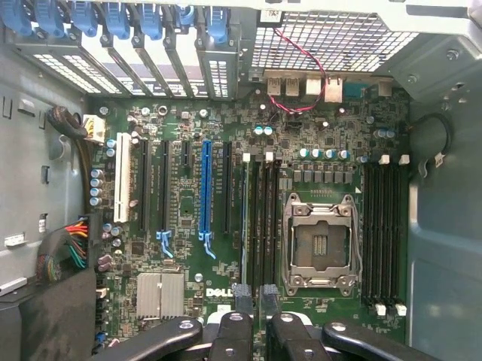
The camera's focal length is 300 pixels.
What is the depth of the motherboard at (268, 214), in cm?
30.3
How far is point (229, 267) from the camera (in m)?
0.301
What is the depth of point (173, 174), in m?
0.302
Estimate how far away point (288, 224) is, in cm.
30.1
